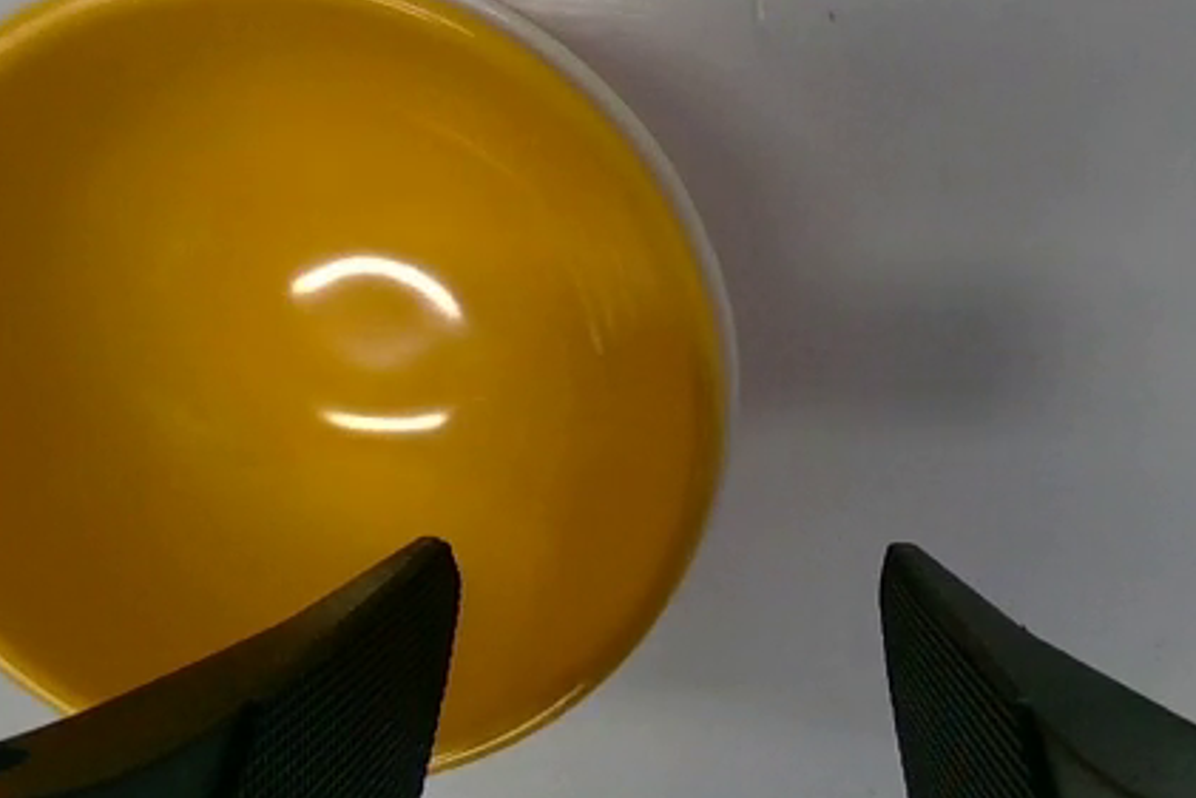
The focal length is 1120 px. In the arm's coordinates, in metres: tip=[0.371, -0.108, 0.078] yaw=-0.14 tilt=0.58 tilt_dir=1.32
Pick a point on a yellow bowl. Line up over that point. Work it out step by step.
Yellow bowl: pixel (268, 265)
Spot straight below the gripper: (663, 531)
Offset right in the picture ≈ -0.057 m
Offset up in the picture ≈ 0.035 m
Picture right, in the arm's axes = (cos(yaw), sin(yaw)) = (cos(-0.14), sin(-0.14)) = (0.990, -0.140)
Picture up, in the arm's axes = (-sin(yaw), cos(yaw)) = (0.140, 0.990)
Move = offset right * picture right + offset up * picture up = -0.057 * (0.990, -0.140) + 0.035 * (0.140, 0.990) = (-0.052, 0.043) m
New position = tip + move = (0.371, -0.108) + (-0.052, 0.043) = (0.319, -0.065) m
Length of the move = sqrt((-0.052)^2 + 0.043^2) = 0.067 m
Lined up before the move (within 0.02 m)? 0.067 >= 0.02, so no
